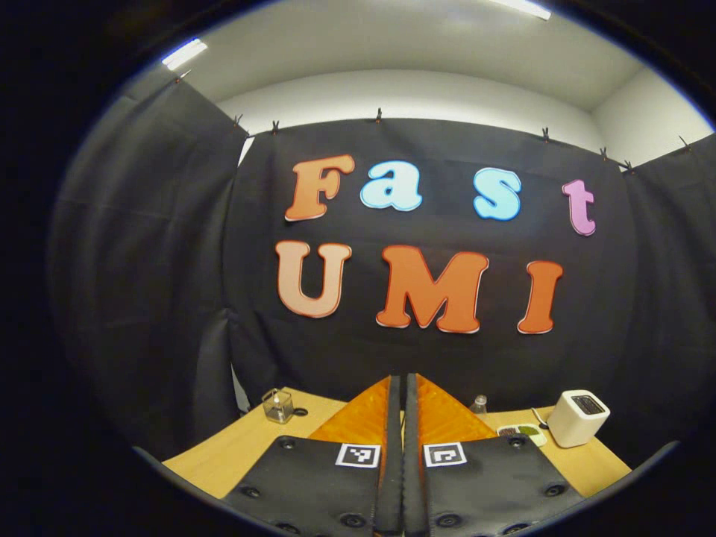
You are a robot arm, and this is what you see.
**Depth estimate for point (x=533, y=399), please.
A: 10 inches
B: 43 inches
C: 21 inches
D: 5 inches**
C

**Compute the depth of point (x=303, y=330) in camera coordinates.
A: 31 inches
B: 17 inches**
A

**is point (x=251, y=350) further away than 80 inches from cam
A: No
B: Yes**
A

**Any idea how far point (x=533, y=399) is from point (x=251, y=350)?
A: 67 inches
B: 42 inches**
B

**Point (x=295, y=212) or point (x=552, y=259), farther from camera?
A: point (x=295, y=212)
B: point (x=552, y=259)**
A

